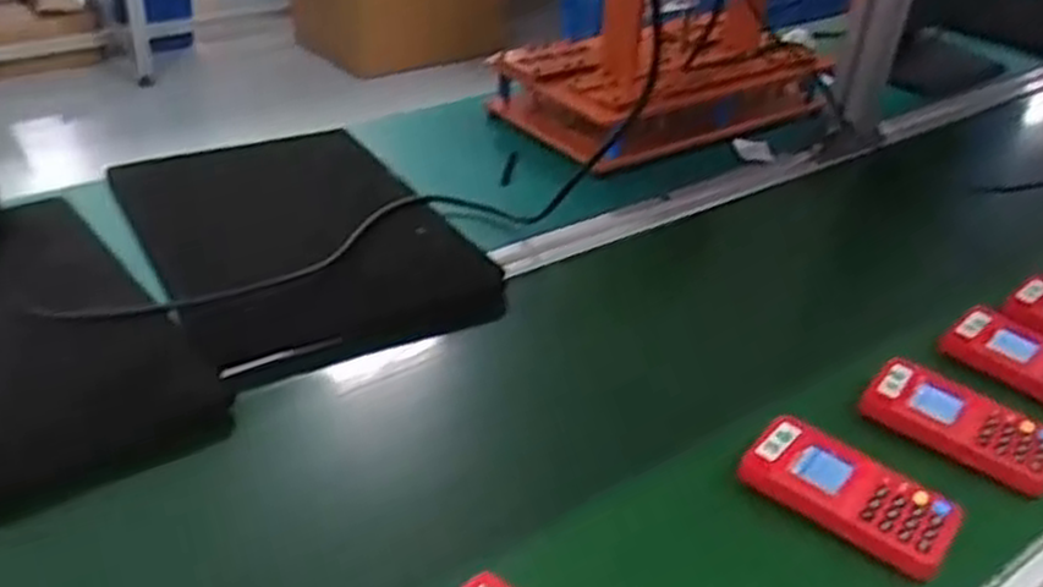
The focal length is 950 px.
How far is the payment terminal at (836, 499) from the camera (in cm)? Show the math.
Edges: (753, 441), (948, 552)
Actual span ≈ 14.1 cm
Apparent span = √((948 − 753)² + (552 − 441)²) = 224 px
Distance = focal length × actual span ÷ apparent span = 950 × 14.1 ÷ 224 = 59.8 cm
